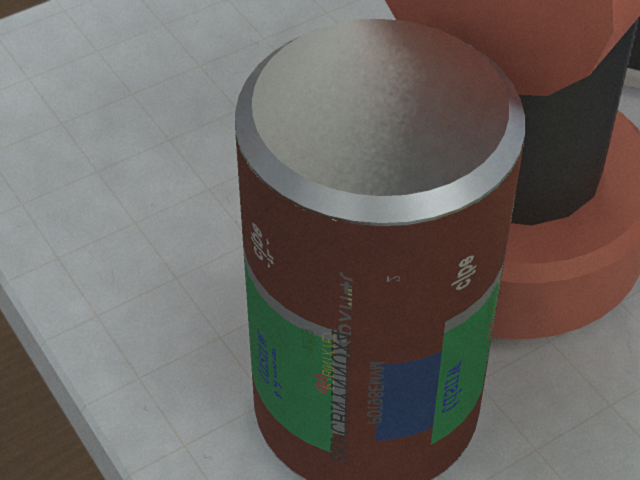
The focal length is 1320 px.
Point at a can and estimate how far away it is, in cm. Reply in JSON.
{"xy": [374, 244], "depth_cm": 28.3}
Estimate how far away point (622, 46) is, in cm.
34.8
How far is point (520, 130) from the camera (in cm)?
29.5
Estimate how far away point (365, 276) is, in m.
0.292
